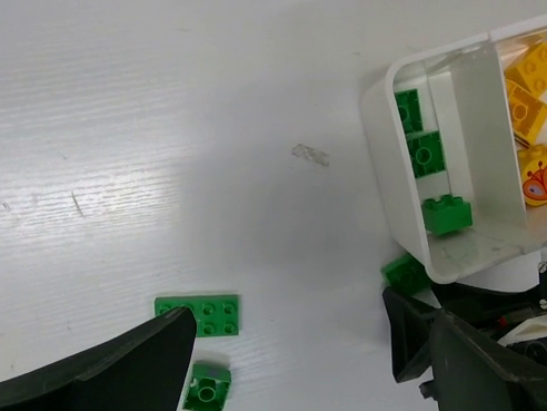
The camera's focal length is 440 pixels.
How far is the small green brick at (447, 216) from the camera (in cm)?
35.4
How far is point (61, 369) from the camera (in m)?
0.09
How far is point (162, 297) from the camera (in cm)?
33.9
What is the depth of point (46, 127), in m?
0.29
